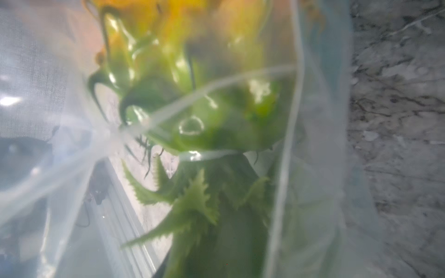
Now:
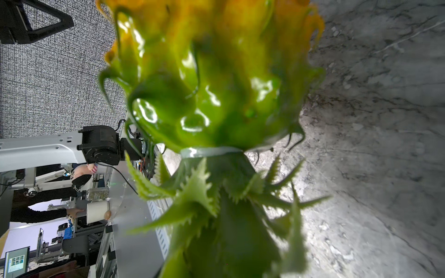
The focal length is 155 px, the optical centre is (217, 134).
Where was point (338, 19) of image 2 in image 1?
out of view
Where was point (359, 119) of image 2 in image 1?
[373, 126]
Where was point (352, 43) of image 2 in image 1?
[357, 23]
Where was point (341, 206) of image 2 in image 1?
[353, 244]
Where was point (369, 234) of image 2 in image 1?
out of view
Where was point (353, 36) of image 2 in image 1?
[357, 13]
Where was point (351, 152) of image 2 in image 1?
[364, 171]
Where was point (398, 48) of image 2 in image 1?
[423, 28]
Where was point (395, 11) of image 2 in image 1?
out of view
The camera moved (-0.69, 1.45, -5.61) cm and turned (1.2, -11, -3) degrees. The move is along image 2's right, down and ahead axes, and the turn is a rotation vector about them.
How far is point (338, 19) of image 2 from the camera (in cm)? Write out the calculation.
Same point in image 1: out of view, so can't triangulate
Estimated depth ≈ 15.2 cm
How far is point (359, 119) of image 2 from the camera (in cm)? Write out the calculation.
Same point in image 1: (373, 126)
Lens distortion: small
Without the rotation = (373, 126) rotated by (-1.2, 11, 3) degrees = (449, 139)
Parallax in x = 449 - 359 = 90 px
Pixels from centre = 449 - 217 = 232 px
Depth = (focal length · move right - pixels from centre · move ahead) / parallax = (155 · (-0.69) - 232 · (-5.61)) / 90 = (-106.95 - (-1301.52)) / 90 = 1194.57 / 90 = 13.3 cm
